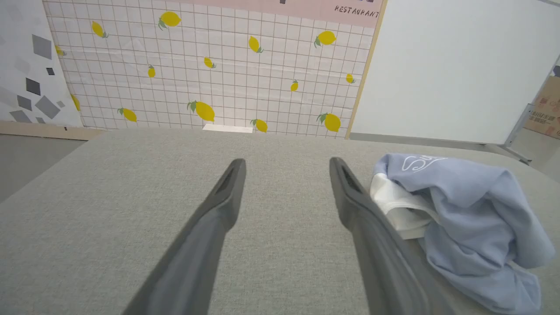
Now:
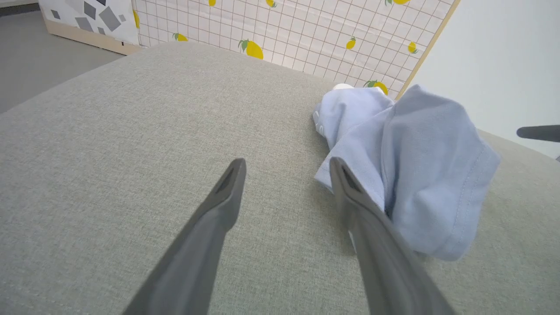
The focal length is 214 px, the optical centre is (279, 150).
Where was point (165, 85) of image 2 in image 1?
[89, 204]
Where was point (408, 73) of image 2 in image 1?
[353, 100]
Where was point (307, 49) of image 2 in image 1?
[255, 98]
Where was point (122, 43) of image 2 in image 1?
[65, 128]
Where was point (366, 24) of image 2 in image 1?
[303, 67]
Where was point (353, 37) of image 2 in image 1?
[295, 80]
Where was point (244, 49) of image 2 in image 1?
[193, 110]
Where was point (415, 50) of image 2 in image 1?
[353, 80]
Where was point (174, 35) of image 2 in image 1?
[119, 110]
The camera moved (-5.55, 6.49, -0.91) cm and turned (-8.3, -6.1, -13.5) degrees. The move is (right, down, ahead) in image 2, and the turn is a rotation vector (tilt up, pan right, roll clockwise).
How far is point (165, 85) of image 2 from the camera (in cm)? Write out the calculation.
Same point in image 1: (89, 204)
Lens distortion: too large to triangulate
Depth by eye ~ 29.4 cm
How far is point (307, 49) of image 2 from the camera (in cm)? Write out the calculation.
Same point in image 1: (255, 98)
Lens distortion: small
Without the rotation = (255, 98) rotated by (8.3, 6.1, 13.5) degrees = (294, 62)
Disparity in x = 294 - 307 = -13 px
Pixels from centre = 294 - 279 = 15 px
Depth = (focal length * move right - pixels from centre * move ahead) / disparity = (214 * (-5.55) - 15 * (-0.91)) / (-13) = (-1187.7 - (-13.65)) / (-13) = -1174.05 / (-13) = 90.3 cm
